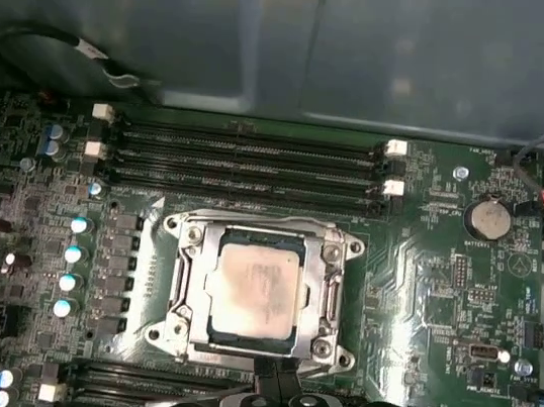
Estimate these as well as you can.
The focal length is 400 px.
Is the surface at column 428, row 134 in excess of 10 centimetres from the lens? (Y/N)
Y

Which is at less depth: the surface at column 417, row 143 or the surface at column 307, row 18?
the surface at column 307, row 18

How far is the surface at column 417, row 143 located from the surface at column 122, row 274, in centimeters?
16.7 centimetres

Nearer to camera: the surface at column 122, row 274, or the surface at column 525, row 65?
the surface at column 525, row 65

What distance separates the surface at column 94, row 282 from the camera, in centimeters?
19.5 centimetres

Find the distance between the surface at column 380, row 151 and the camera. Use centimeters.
20.6 centimetres

